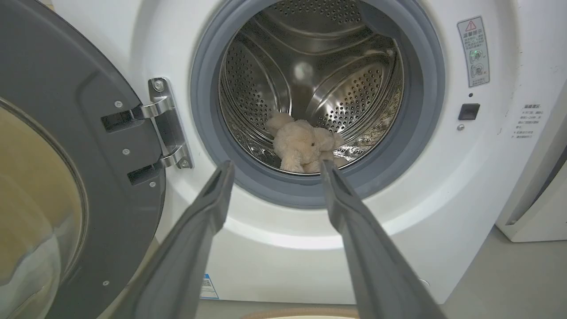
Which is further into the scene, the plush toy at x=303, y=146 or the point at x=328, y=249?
plush toy at x=303, y=146
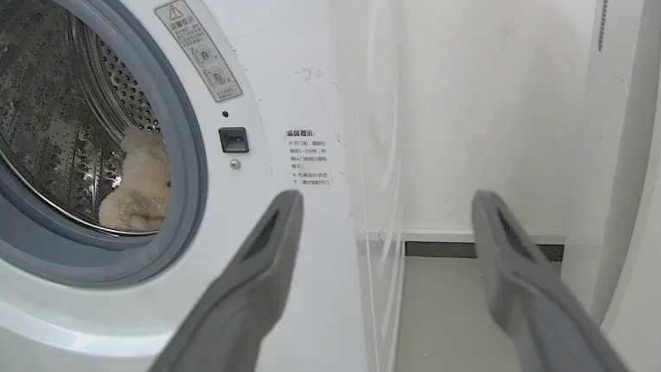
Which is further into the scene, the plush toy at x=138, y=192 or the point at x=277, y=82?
plush toy at x=138, y=192
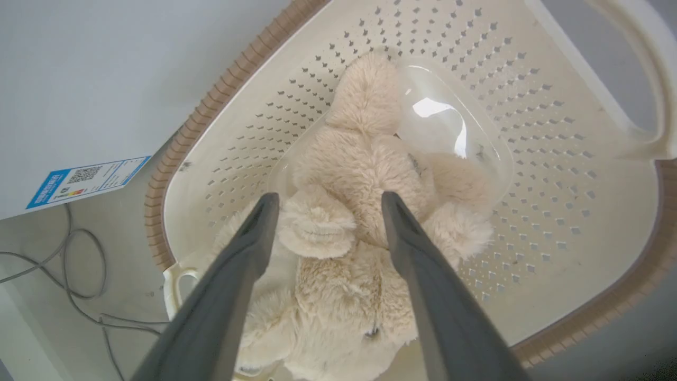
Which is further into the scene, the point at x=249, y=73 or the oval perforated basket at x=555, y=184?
oval perforated basket at x=555, y=184
